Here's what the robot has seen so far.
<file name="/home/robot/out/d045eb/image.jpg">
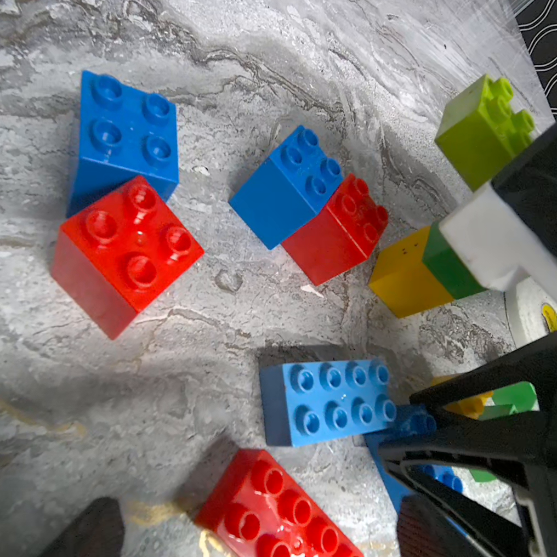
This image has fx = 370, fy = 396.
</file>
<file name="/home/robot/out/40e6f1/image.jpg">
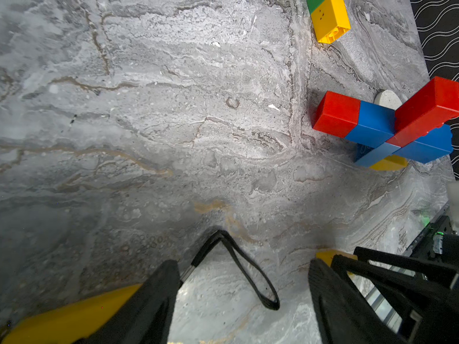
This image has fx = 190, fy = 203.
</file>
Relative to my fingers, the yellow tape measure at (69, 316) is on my left.
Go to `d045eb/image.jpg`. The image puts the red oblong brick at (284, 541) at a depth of 13 cm.
